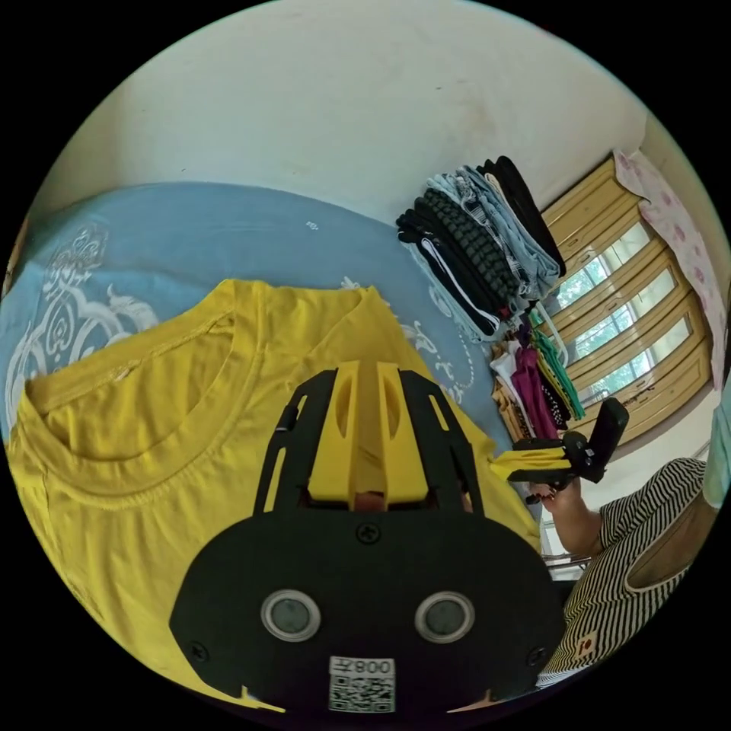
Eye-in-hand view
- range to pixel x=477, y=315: 53.4 centimeters
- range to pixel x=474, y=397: 41.6 centimeters
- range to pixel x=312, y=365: 21.8 centimeters
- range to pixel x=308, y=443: 7.5 centimeters
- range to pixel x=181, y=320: 15.2 centimeters
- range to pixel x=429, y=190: 48.3 centimeters
